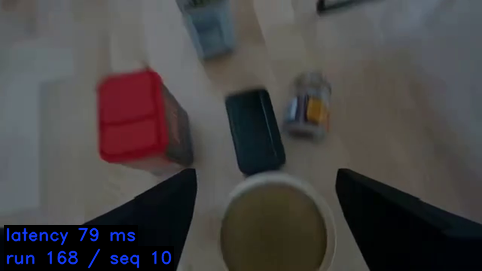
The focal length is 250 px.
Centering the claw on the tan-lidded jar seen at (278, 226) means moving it 0.7 cm to the right and 2.7 cm down.
